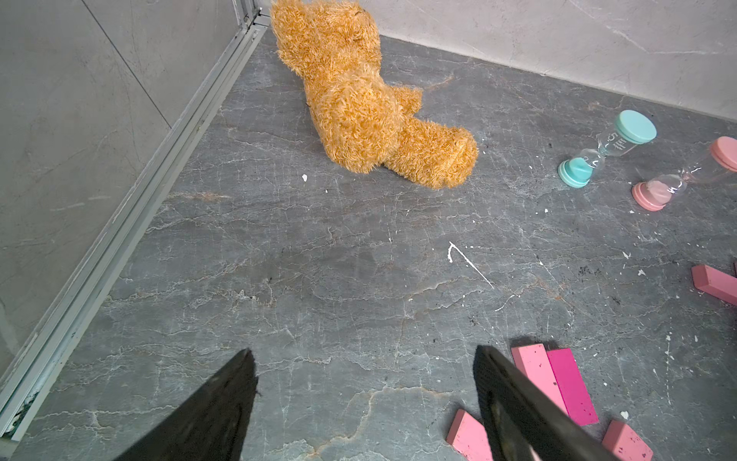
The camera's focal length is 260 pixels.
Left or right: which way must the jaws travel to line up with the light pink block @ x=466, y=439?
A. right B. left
A
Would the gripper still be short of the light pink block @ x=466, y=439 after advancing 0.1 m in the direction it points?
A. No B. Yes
A
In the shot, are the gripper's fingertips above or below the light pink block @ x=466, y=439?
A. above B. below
A
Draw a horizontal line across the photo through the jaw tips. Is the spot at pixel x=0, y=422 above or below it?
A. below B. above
A
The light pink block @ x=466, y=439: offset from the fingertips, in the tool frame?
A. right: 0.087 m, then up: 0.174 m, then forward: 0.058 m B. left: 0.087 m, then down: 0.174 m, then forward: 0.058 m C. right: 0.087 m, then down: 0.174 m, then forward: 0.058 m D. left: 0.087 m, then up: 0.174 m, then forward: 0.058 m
C
